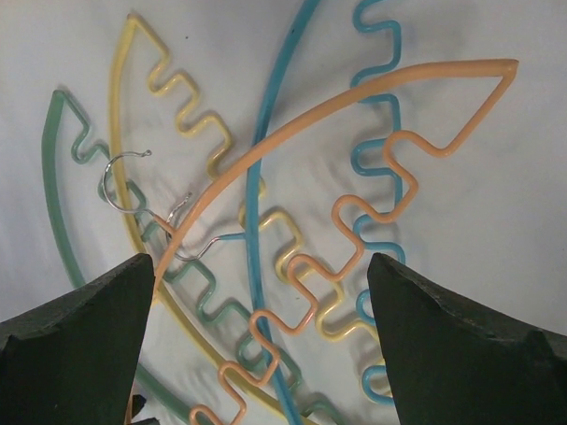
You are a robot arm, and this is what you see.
direct distance the surface at x=184, y=213–the surface at x=219, y=181 ... 4.6 centimetres
the surface at x=184, y=213 depth estimate ... 32.5 centimetres
the surface at x=96, y=205 camera depth ... 36.1 centimetres
range to the surface at x=284, y=101 ... 29.3 centimetres
